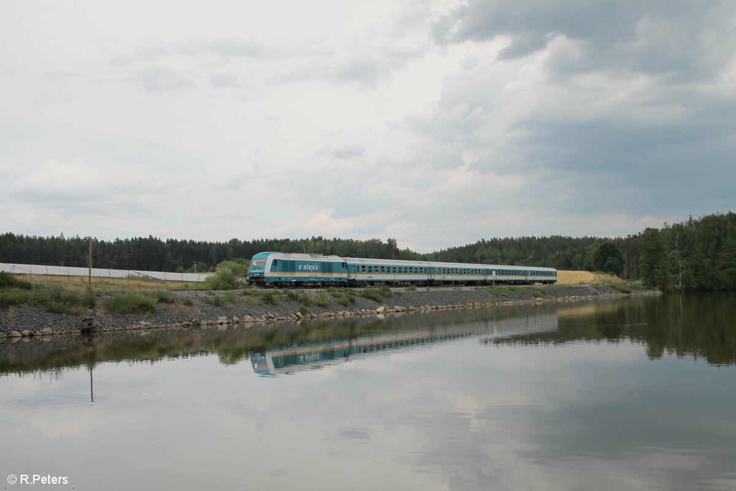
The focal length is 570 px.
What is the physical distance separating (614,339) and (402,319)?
1652 cm

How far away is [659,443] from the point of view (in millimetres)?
10719

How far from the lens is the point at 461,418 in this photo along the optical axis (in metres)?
12.6

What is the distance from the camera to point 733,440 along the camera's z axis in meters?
10.9

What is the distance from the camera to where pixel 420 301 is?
54.4 meters

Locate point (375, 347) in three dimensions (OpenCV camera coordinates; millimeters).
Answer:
(339, 4509, 25172)

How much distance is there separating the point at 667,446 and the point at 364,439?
5.67 m

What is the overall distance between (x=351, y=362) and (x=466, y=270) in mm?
53447

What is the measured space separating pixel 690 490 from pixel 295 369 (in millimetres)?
13097

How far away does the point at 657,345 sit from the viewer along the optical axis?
25.0 m

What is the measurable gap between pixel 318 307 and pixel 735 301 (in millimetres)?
50069

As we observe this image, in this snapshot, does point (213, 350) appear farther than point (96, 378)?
Yes

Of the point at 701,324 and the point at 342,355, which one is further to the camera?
the point at 701,324

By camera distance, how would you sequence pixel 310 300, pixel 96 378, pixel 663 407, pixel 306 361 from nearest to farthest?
pixel 663 407 < pixel 96 378 < pixel 306 361 < pixel 310 300

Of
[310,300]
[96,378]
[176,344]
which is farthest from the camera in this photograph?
[310,300]

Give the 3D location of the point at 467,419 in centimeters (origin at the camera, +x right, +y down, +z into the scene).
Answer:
(220, 384, 1259)

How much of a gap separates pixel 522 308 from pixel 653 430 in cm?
4575

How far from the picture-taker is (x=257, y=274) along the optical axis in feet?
156

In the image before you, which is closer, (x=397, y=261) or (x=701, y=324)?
(x=701, y=324)

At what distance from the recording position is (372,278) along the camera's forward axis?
5834 cm

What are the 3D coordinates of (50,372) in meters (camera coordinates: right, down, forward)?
(-10.29, 4.11, 18.48)

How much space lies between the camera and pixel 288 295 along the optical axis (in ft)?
141

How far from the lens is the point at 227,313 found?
3744 cm
